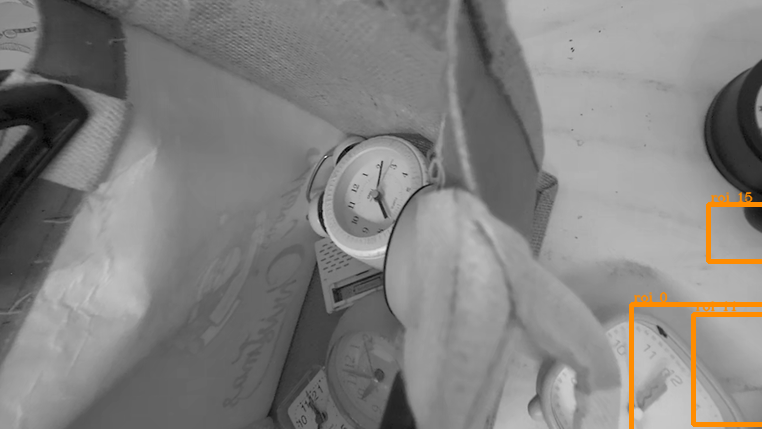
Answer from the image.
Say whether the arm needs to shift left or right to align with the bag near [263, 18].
Left
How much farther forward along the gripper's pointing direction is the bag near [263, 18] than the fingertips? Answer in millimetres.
80 mm
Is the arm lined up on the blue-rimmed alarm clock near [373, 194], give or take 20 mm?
No
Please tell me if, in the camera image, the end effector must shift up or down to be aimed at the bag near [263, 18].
Up
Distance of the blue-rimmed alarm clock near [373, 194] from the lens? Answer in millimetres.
238 mm
